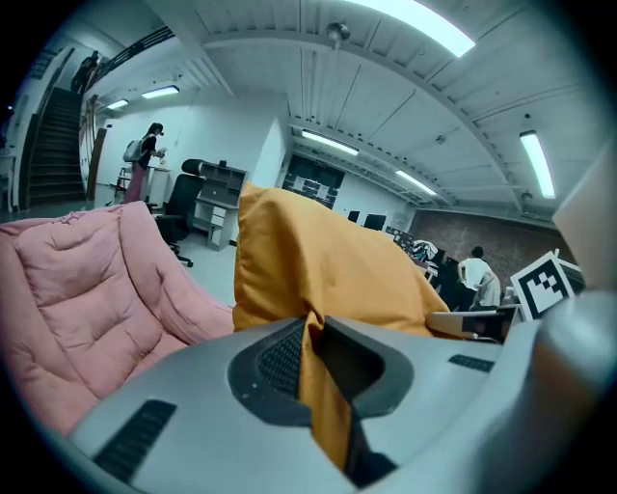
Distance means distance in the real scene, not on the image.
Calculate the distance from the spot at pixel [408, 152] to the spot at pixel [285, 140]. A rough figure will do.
9 feet.

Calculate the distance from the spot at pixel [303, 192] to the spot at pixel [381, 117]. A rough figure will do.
10 feet.

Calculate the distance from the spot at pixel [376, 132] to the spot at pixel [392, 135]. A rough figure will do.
1 foot.

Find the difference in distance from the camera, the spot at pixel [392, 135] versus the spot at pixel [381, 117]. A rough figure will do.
1 foot.

